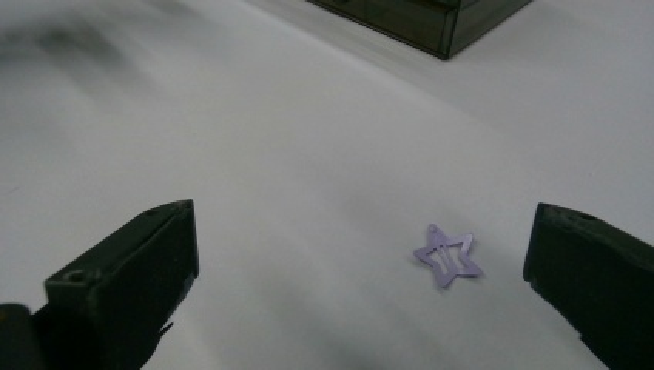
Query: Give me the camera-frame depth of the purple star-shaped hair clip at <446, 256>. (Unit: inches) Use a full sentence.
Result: Along the camera's viewing axis, the purple star-shaped hair clip at <446, 256> is 5.9 inches out.
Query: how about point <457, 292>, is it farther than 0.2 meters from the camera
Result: no
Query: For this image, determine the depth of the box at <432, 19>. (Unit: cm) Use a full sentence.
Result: Seen from the camera, the box at <432, 19> lies at a depth of 22.8 centimeters.
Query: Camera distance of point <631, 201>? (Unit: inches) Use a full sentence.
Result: From the viewpoint of this photo, point <631, 201> is 6.2 inches away.
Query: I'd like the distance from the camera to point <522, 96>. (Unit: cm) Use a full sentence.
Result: Point <522, 96> appears at a camera distance of 21.0 centimeters.
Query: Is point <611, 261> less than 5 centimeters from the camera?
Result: no
